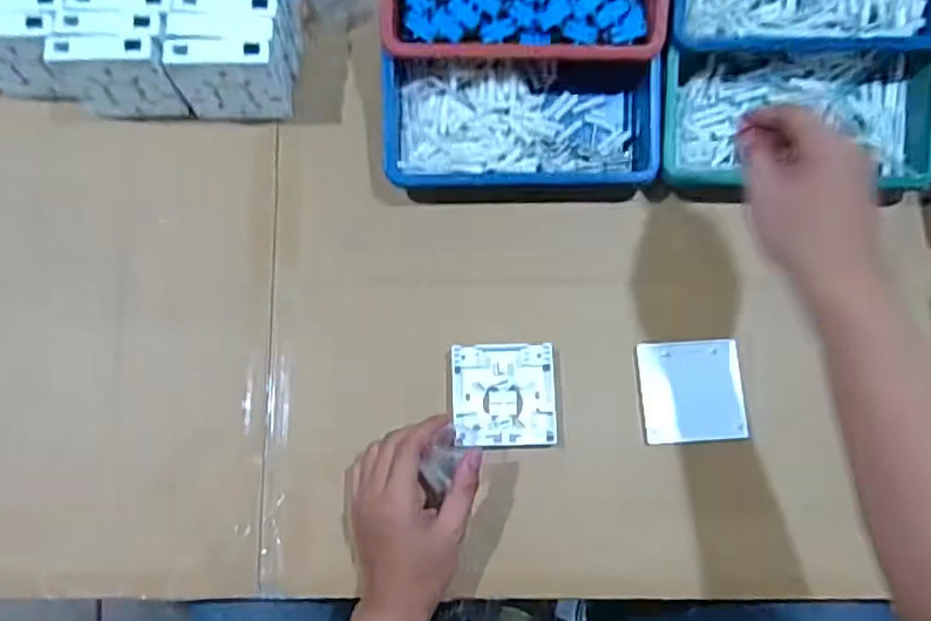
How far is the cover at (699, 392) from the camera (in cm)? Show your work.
Edges: (638, 390), (743, 390)
Physical size ≈ 9.1 cm
Apparent size = 743 − 638 = 105 px
Focal length ≈ 670 px
Distance from the camera = focal length × physical size ÷ apparent size = 670 × 9.1 ÷ 105 = 58.1 cm
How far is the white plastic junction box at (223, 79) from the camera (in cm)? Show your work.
Edges: (170, 79), (299, 58)
Physical size ≈ 11.3 cm
Apparent size = √((299 − 170)² + (79 − 58)²) = 131 px
Distance from the camera = focal length × physical size ÷ apparent size = 670 × 11.3 ÷ 131 = 57.8 cm
